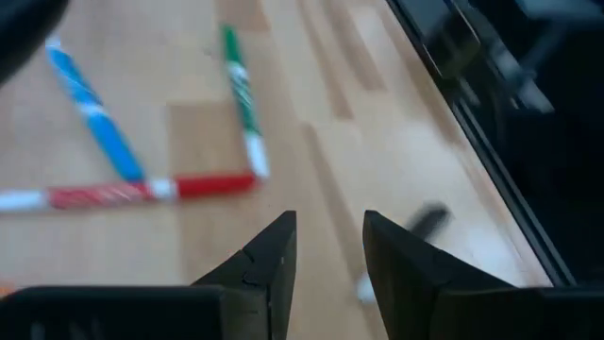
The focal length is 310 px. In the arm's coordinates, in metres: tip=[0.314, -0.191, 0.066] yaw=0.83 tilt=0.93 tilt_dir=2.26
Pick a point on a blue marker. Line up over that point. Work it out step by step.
Blue marker: at (104, 128)
Where the gripper would land: (297, 278)
Gap right in the image ≈ -0.118 m
Gap up in the image ≈ 0.073 m
Image right, in the arm's axes = (cos(yaw), sin(yaw)) = (cos(0.83), sin(0.83)) = (0.675, 0.738)
Image up, in the arm's axes = (-sin(yaw), cos(yaw)) = (-0.738, 0.675)
Move = gap right · image right + gap up · image up = -0.118 · (0.675, 0.738) + 0.073 · (-0.738, 0.675) = (-0.134, -0.038) m
New position = tip + move = (0.314, -0.191) + (-0.134, -0.038) = (0.180, -0.229) m
Distance to move = √((-0.134)² + (-0.038)²) = 0.139 m
Lined up to begin with (within 0.02 m)? 0.139 ≥ 0.02, so no
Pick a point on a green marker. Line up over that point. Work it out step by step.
Green marker: at (233, 60)
Where the gripper would land: (297, 278)
Gap right in the image ≈ -0.054 m
Gap up in the image ≈ 0.149 m
Image right, in the arm's axes = (cos(yaw), sin(yaw)) = (cos(0.83), sin(0.83)) = (0.675, 0.738)
Image up, in the arm's axes = (-sin(yaw), cos(yaw)) = (-0.738, 0.675)
Move = gap right · image right + gap up · image up = -0.054 · (0.675, 0.738) + 0.149 · (-0.738, 0.675) = (-0.146, 0.061) m
New position = tip + move = (0.314, -0.191) + (-0.146, 0.061) = (0.168, -0.130) m
Distance to move = √((-0.146)² + 0.061²) = 0.158 m
Lined up to begin with (within 0.02 m)? 0.158 ≥ 0.02, so no
